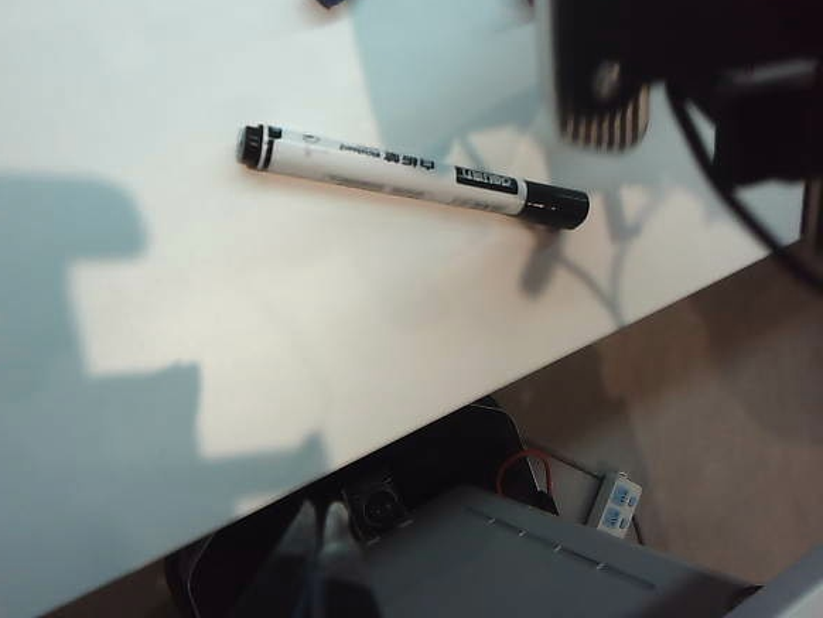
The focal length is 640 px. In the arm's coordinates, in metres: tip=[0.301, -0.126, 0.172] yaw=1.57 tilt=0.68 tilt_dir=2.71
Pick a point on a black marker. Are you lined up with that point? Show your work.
Black marker: pixel (287, 152)
Where the gripper would land if lowered straight down: (223, 421)
Error right in the image ≈ 0.016 m
Error up in the image ≈ 0.096 m
Image right, in the arm's axes = (cos(yaw), sin(yaw)) = (cos(1.57), sin(1.57)) = (0.001, 1.000)
Image up, in the arm's axes = (-sin(yaw), cos(yaw)) = (-1.000, 0.001)
Move = error right × image right + error up × image up = 0.016 × (0.001, 1.000) + 0.096 × (-1.000, 0.001) = (-0.096, 0.016) m
Target = tip + move = (0.301, -0.126) + (-0.096, 0.016) = (0.205, -0.110) m
Distance to move = √((-0.096)² + 0.016²) = 0.097 m
Lined up (within 0.02 m)? 0.097 ≥ 0.02, so no
